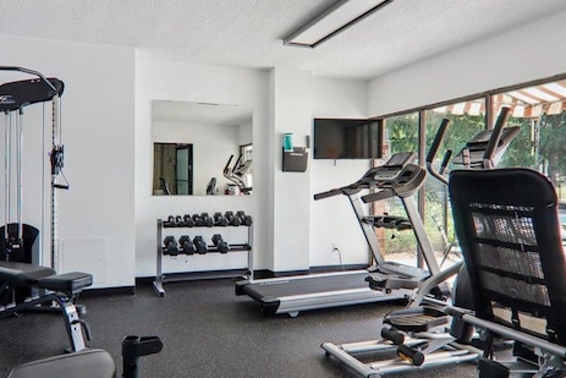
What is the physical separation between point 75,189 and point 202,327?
6.83 feet

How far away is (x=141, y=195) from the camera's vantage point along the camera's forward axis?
5.01 m

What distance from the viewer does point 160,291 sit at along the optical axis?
14.9 feet

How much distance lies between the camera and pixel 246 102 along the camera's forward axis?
557cm

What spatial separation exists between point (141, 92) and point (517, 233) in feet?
14.6

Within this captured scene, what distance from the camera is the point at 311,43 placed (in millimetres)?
4511

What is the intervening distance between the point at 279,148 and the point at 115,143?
2043 mm

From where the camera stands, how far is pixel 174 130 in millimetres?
5135

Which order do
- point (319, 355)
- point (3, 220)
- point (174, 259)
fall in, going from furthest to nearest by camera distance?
point (174, 259) > point (3, 220) > point (319, 355)

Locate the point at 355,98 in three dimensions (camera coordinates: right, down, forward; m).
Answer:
(1.02, -1.31, 6.27)

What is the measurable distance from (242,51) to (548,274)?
3990 millimetres

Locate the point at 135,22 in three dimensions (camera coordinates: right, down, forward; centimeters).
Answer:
(-137, -154, 383)

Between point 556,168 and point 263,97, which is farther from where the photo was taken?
point 263,97

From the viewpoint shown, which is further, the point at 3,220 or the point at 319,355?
the point at 3,220

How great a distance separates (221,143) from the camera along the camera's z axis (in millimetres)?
5419

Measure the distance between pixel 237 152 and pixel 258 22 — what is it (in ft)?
6.42

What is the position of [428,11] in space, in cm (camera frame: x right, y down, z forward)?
(123, -151, 377)

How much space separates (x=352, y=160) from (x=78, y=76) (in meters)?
3.76

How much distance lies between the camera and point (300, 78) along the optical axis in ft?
18.4

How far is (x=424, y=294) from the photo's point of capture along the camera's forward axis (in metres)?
3.11

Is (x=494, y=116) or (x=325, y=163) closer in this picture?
(x=494, y=116)

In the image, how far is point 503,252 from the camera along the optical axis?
5.59 feet

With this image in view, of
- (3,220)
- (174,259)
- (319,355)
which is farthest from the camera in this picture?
(174,259)
